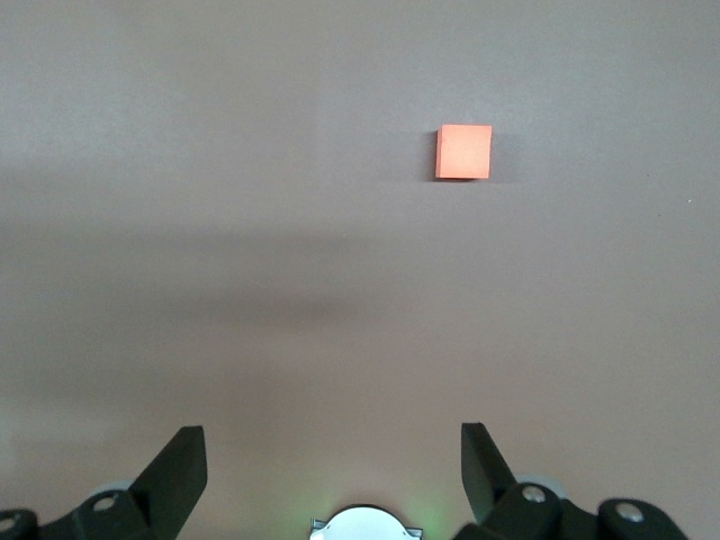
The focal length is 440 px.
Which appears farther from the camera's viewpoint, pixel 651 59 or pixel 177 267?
pixel 177 267

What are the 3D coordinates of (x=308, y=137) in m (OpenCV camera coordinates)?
(-0.074, -0.182, 0.592)

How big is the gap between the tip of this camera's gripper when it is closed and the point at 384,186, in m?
0.473

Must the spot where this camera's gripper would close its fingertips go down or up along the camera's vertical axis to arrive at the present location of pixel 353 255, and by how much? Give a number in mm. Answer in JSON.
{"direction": "up", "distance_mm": 82}

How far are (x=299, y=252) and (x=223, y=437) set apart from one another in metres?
0.343

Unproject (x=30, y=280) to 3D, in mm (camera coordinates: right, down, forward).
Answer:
(-518, 14, 673)

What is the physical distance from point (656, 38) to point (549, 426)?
0.548m

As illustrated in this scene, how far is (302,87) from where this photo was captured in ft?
1.891

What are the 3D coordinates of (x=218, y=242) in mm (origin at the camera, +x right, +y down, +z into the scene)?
(-211, -43, 637)

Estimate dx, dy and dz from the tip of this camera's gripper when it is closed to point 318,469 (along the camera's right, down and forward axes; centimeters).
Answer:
(-6.2, 26.8, 55.4)

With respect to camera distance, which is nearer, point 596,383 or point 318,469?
point 596,383

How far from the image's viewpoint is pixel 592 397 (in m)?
0.650

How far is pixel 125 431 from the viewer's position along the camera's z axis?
0.729m

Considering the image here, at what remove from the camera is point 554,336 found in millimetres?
632

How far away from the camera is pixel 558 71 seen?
54.9 centimetres

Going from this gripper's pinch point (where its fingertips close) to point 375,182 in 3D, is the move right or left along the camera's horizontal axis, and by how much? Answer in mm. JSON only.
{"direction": "right", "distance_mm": 28}

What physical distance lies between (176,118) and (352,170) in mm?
255

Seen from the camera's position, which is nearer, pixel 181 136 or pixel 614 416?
pixel 181 136

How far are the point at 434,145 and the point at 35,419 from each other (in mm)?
793

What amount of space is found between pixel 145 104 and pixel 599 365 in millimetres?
747

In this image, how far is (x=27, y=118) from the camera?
2.008ft

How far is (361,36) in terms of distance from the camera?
0.556 meters

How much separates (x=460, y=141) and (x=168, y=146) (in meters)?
0.401

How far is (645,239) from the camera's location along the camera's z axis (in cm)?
58.9

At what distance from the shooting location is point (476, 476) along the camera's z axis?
129 mm
